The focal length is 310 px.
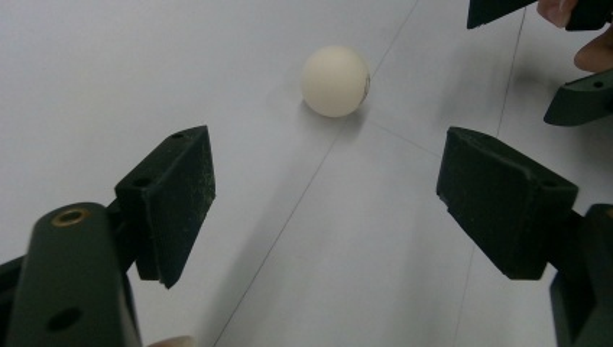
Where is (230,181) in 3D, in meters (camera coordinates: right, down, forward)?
(-0.039, 0.004, 0.163)

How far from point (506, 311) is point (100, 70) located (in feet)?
0.853

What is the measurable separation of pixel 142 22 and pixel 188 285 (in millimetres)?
186

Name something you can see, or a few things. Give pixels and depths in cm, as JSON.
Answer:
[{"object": "ball", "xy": [334, 81], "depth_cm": 16.6}]

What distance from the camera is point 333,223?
160 millimetres

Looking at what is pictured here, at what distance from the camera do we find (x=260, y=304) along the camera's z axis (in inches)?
5.32

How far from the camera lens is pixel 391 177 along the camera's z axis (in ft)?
0.592

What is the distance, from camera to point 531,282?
0.159 meters

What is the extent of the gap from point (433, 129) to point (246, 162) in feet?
0.404

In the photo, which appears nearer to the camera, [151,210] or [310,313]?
[151,210]

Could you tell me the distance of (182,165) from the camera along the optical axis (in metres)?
0.089

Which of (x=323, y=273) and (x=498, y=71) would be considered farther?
(x=498, y=71)

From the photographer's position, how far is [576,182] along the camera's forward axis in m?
0.200

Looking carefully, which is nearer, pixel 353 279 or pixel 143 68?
pixel 353 279

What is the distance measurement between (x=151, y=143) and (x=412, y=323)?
0.519 feet

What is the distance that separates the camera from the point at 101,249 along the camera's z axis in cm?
6.2

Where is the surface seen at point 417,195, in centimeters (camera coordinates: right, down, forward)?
(6.2, 1.3, 17.7)

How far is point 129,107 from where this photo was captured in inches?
7.01
